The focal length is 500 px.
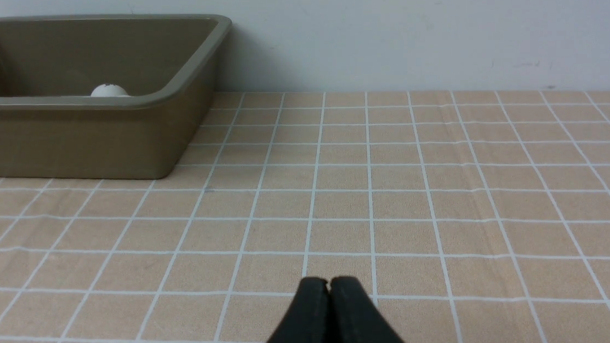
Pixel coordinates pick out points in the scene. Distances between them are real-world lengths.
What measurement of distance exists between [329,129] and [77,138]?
23.4 centimetres

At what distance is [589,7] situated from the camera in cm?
51.1

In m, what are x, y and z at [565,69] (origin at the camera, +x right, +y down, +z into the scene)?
(0.287, -0.112, 0.548)

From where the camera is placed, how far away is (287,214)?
1.299 feet

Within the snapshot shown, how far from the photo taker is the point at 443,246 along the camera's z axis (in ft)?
1.160

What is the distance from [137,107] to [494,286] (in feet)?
0.920

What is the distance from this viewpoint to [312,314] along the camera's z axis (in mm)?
94

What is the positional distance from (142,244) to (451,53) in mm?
385

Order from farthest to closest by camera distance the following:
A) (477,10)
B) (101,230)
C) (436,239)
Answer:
1. (477,10)
2. (101,230)
3. (436,239)

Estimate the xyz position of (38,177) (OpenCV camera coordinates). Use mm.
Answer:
(-244, 6, 460)

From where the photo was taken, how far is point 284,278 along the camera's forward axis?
13.27 inches

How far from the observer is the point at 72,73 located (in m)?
0.596

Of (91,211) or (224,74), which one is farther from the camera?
(224,74)

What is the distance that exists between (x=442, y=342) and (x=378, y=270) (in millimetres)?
67

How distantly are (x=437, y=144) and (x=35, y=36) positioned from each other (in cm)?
46.3

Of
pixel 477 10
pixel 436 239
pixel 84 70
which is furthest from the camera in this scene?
pixel 84 70

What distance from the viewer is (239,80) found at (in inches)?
23.93

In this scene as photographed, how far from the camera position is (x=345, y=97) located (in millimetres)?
577

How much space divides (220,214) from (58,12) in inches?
14.32

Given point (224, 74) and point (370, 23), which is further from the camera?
point (224, 74)

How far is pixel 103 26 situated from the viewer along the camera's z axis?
0.566 meters

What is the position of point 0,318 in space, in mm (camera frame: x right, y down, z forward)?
(-197, 95, 323)

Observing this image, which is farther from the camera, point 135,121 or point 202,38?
point 202,38
